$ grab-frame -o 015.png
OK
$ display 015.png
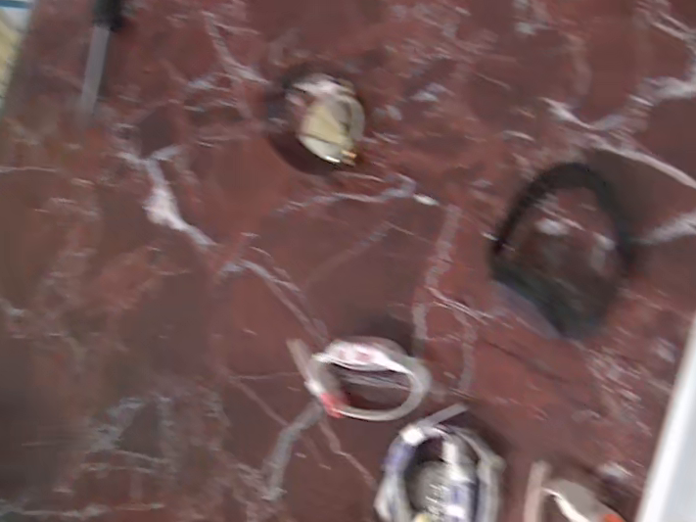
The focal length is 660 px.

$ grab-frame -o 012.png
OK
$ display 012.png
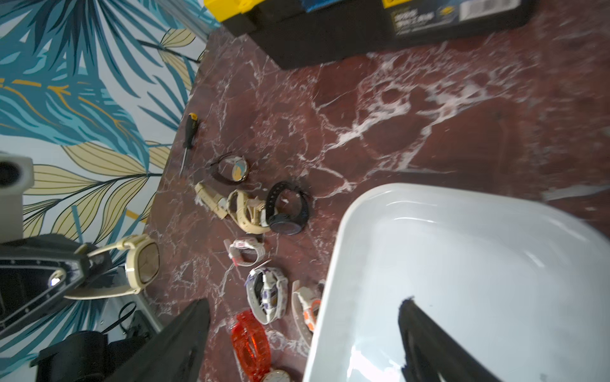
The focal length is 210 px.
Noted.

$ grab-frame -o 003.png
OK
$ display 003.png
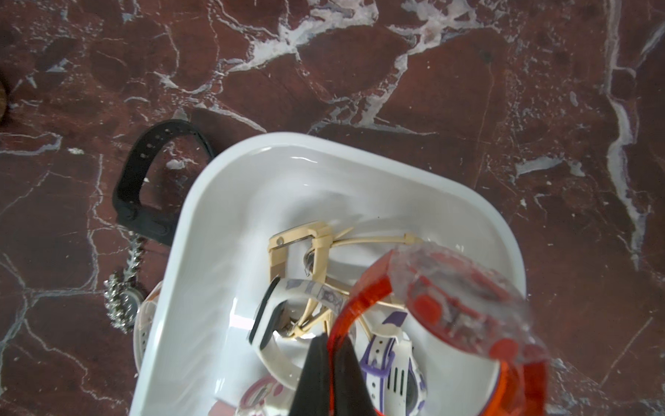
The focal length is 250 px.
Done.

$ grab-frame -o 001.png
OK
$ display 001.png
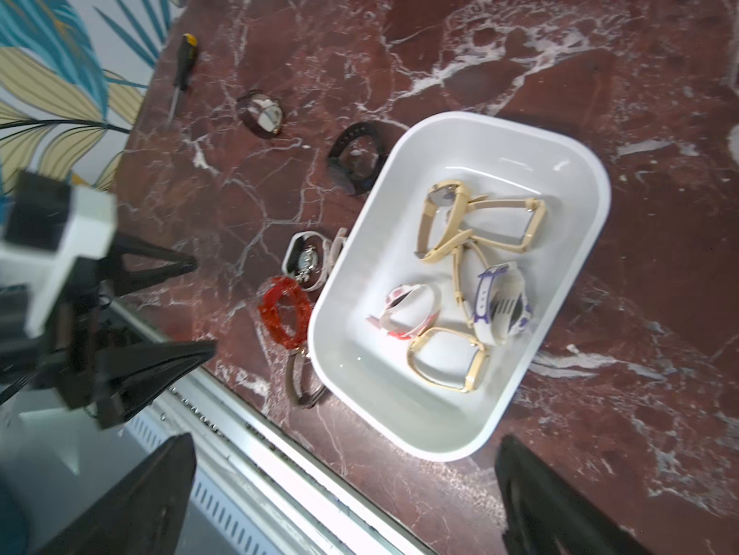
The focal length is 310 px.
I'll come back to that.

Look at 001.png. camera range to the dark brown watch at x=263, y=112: 40.4 cm
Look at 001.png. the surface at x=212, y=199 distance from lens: 44.4 cm
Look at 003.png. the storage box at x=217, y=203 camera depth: 12.3 cm
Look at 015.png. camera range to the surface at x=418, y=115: 38.5 cm
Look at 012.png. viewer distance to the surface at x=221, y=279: 37.1 cm
